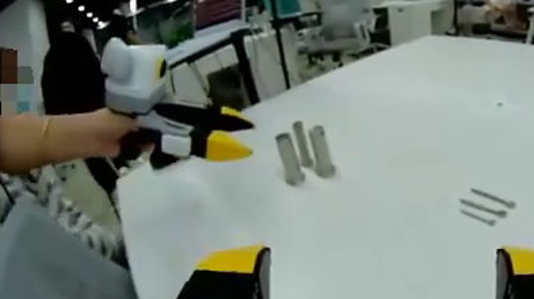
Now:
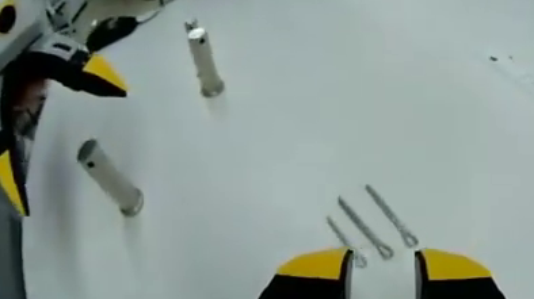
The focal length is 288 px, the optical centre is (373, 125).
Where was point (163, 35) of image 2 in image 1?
hidden
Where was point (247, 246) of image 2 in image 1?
[422, 243]
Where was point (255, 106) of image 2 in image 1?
[369, 173]
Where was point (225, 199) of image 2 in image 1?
[389, 226]
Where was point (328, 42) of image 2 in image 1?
[389, 125]
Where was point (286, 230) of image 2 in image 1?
[441, 226]
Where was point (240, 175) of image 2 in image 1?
[390, 210]
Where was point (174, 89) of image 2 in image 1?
[288, 179]
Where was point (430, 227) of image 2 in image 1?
[516, 197]
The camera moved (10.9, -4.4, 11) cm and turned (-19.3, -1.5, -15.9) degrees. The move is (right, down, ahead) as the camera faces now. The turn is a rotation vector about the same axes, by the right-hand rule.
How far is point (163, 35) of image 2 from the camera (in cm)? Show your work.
Same point in image 1: hidden, so can't triangulate
Depth ≈ 32.5 cm
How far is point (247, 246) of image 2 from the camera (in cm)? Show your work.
Same point in image 1: (422, 243)
Lens distortion: too large to triangulate
Depth ≈ 15.4 cm
